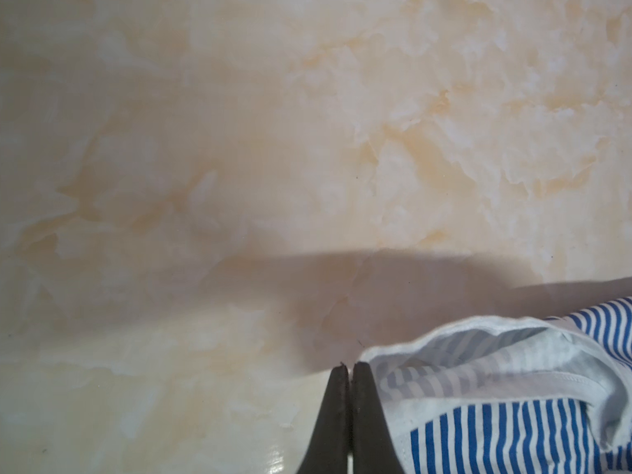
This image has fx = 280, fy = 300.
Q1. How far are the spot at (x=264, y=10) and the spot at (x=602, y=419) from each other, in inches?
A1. 12.1

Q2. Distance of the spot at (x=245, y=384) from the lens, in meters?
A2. 0.142

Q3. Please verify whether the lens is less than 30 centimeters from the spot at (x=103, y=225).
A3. yes

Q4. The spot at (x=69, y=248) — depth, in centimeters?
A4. 13.3

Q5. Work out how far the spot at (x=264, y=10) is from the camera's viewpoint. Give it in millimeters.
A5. 142

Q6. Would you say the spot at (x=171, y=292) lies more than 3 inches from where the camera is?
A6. yes

